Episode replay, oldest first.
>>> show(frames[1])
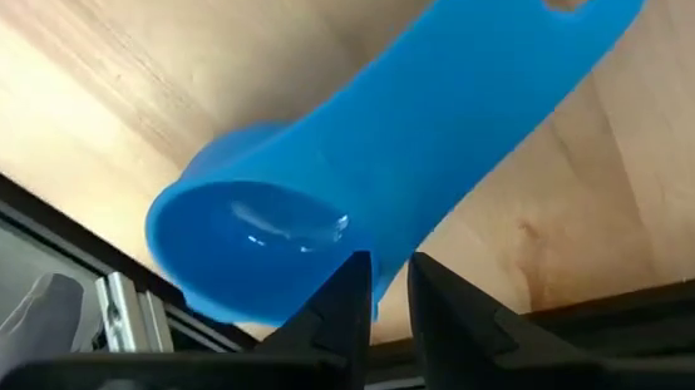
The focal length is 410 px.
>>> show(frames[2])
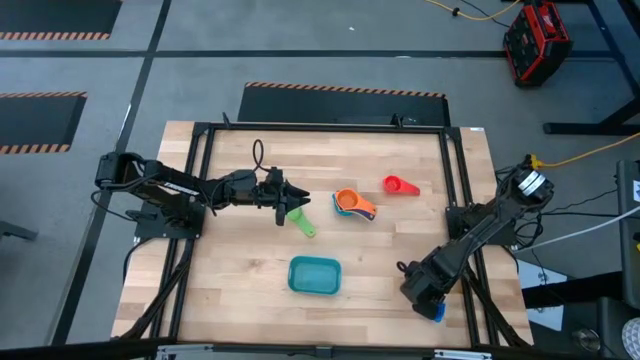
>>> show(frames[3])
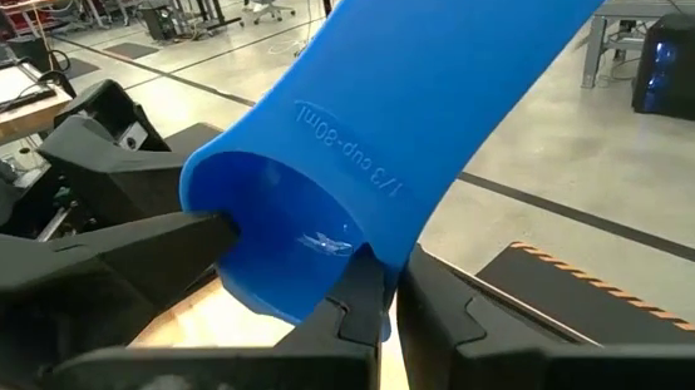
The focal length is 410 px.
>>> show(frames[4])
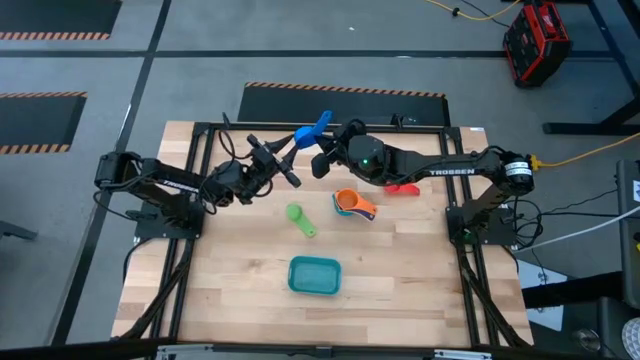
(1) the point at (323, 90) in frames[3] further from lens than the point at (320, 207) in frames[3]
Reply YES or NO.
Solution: NO
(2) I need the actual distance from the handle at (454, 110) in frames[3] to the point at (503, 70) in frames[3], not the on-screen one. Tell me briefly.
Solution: Straight line: 1.3 cm.
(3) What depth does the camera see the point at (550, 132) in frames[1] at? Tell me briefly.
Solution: Depth: 11.6 cm.
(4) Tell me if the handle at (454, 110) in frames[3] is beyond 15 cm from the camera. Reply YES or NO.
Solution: NO
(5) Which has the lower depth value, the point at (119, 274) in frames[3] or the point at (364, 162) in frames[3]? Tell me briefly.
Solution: The point at (364, 162) in frames[3], by the look of it.
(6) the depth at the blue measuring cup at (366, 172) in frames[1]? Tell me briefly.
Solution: I'd estimate 9.5 cm.
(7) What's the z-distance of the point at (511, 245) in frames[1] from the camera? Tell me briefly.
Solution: Depth: 15.0 cm.
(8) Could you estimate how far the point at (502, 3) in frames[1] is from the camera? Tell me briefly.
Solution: Its depth is about 7.9 cm.
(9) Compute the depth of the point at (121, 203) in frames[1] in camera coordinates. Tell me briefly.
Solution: I'd say 16.2 cm.
